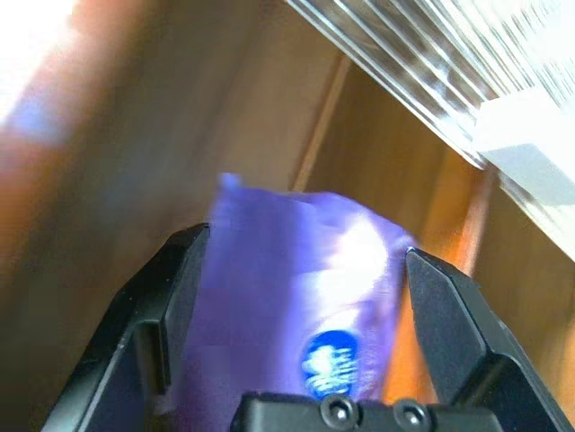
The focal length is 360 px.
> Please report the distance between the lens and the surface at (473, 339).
approximately 75 millimeters
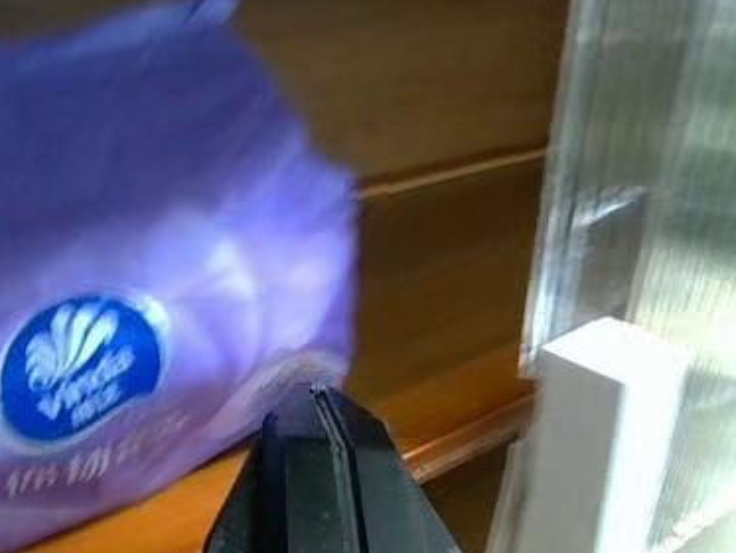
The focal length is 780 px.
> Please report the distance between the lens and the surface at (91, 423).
approximately 138 millimeters
